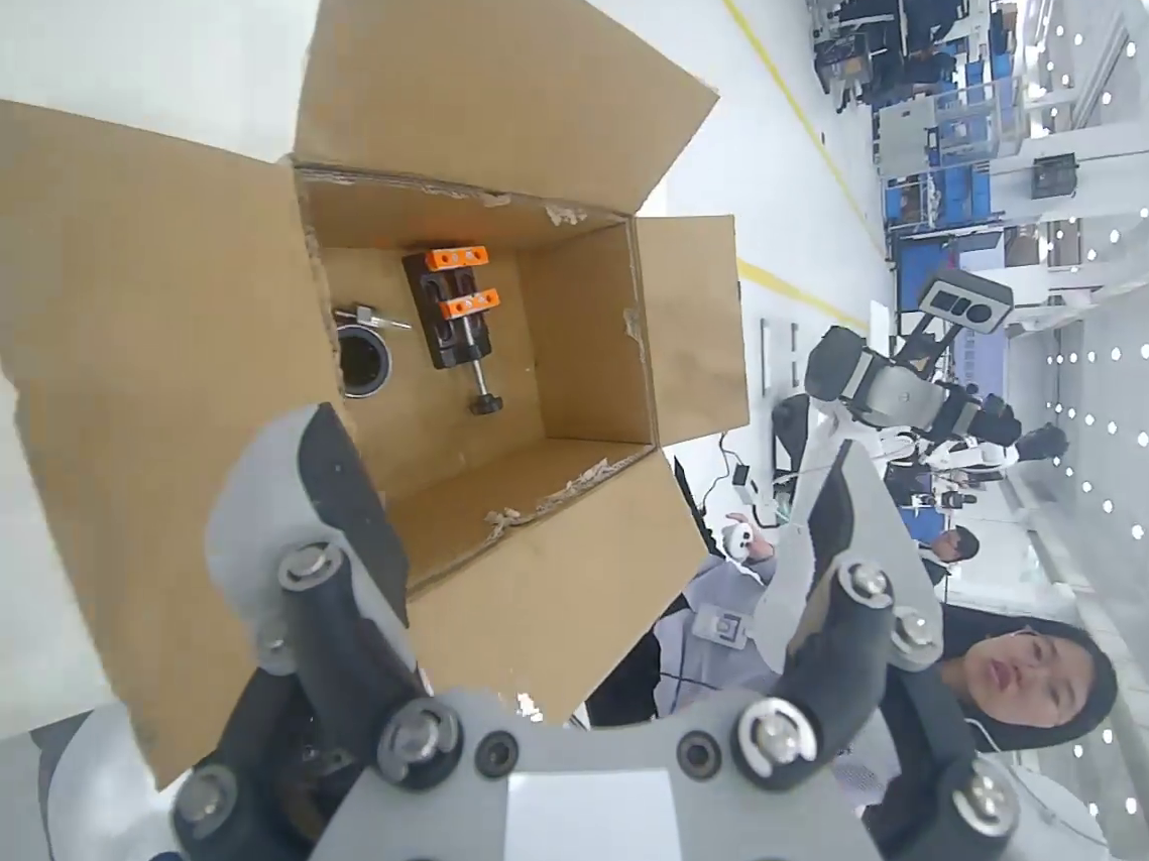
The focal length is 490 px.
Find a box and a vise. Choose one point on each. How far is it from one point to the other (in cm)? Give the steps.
Box: at (484, 57), depth ≈ 23.2 cm
Vise: at (456, 320), depth ≈ 45.2 cm
Difference across the image ≈ 11.9 cm
Depth difference = 45.2 - 23.2 = 22.0 cm
Straight-line distance = √(difference across the image² + depth difference²) = √(11.9² + 22.0²) = 25.0 cm
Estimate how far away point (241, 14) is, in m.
0.324
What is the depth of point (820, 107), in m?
4.251
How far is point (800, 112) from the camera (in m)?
3.753
